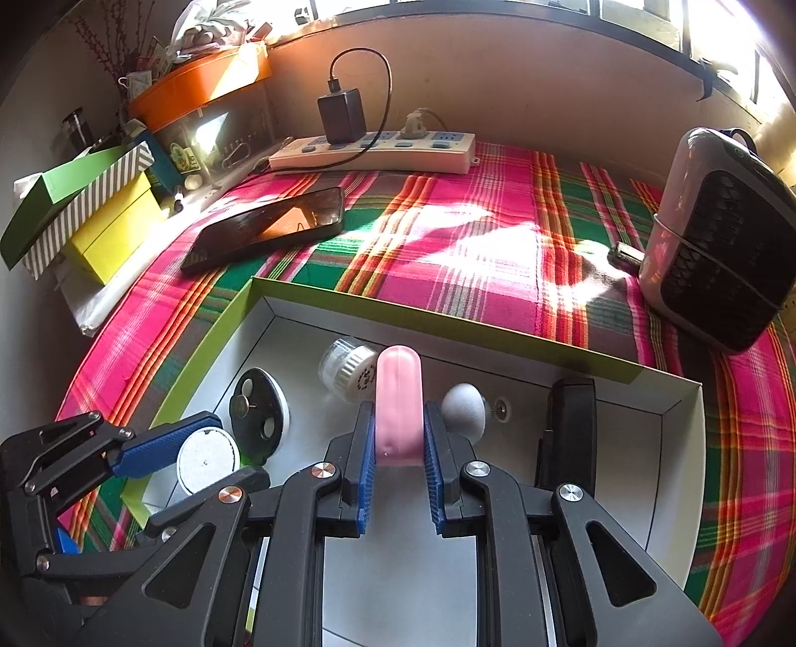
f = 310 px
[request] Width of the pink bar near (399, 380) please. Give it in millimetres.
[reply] Around 18 millimeters, I'd say.
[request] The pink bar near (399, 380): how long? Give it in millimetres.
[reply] It's about 48 millimeters long.
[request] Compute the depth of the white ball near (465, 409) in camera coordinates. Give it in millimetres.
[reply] Its depth is about 116 millimeters.
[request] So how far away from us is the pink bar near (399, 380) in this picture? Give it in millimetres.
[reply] 118 millimeters.
